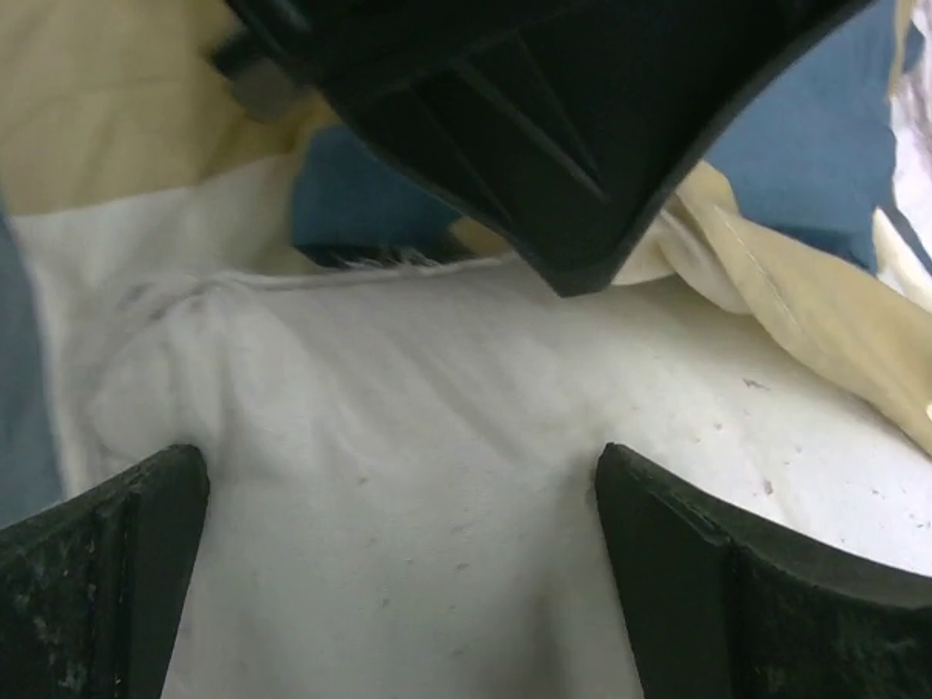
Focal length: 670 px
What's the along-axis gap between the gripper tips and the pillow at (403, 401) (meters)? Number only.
0.011
